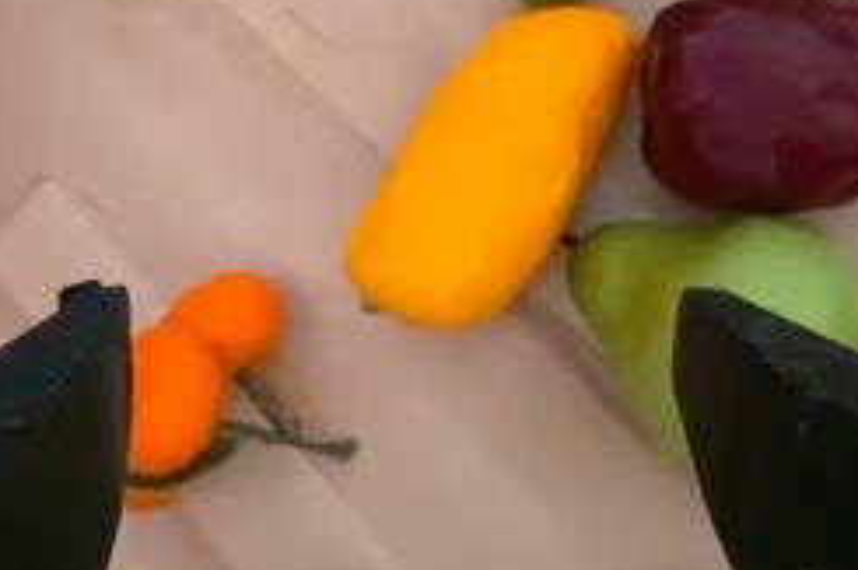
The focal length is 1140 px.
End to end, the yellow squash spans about 4.4 inches.
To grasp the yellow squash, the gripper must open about 2.1 inches.
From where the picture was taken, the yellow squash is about 13.2 inches away.
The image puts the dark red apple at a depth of 12.3 inches.
